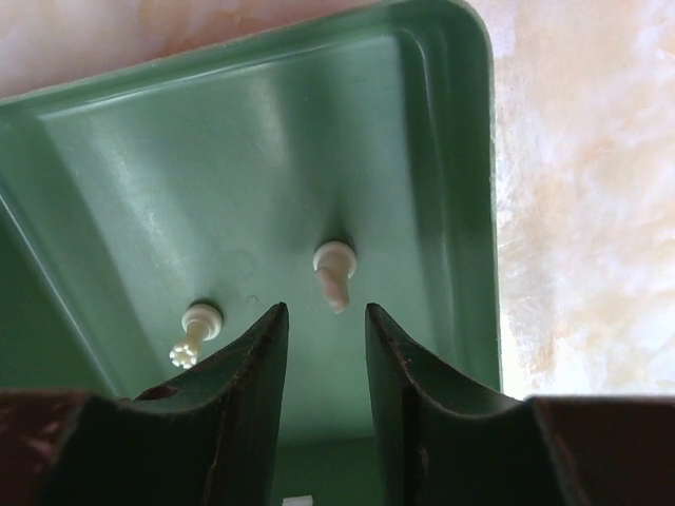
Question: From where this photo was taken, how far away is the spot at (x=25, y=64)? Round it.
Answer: About 6 inches from the camera.

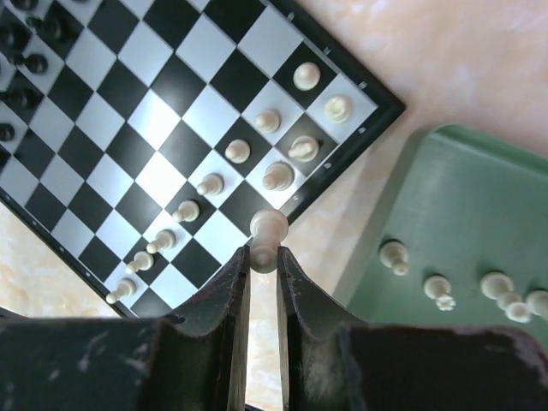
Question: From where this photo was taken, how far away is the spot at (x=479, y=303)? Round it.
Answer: About 10 inches from the camera.

